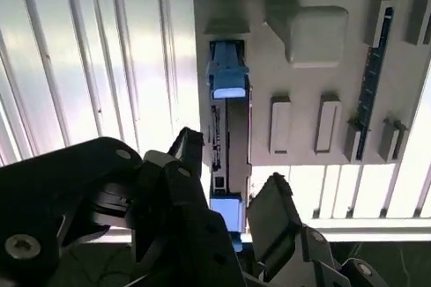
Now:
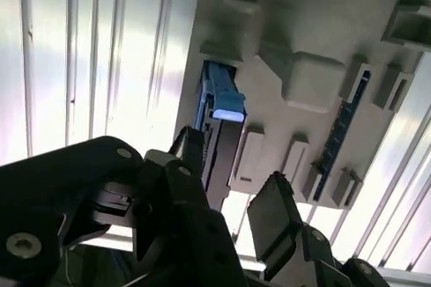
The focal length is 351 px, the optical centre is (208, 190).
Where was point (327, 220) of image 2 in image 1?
[378, 177]
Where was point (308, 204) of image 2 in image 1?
[352, 165]
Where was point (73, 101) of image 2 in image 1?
[100, 111]
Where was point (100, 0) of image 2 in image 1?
[102, 7]
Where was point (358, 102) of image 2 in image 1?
[385, 44]
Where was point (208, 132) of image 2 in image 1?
[216, 114]
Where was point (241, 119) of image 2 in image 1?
[243, 94]
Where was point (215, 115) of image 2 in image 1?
[216, 96]
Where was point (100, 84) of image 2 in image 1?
[120, 88]
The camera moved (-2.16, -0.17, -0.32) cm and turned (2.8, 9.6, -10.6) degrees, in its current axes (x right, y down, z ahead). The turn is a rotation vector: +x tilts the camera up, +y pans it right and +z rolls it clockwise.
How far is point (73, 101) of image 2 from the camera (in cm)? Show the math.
Match in image 1: (100, 111)
Lens distortion: small
Corrected for the turn = (100, 111) rotated by (-2.8, -9.6, 10.6) degrees = (50, 99)
Parallax in x = 50 - 73 = -23 px
Pixels from centre = 50 - 208 = -158 px
Depth = (focal length * move right - pixels from centre * move ahead) / parallax = (351 * (-2.16) - (-158) * (-0.32)) / (-23) = (-758.16 - 50.56) / (-23) = -808.72 / (-23) = 35.2 cm
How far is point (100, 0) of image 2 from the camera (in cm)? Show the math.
Match in image 1: (102, 7)
Lens distortion: small
Corrected for the turn = (102, 7) rotated by (-2.8, -9.6, 10.6) degrees = (74, -4)
Parallax in x = 74 - 100 = -26 px
Pixels from centre = 74 - 208 = -134 px
Depth = (focal length * move right - pixels from centre * move ahead) / parallax = (351 * (-2.16) - (-134) * (-0.32)) / (-26) = (-758.16 - 42.88) / (-26) = -801.04 / (-26) = 30.8 cm
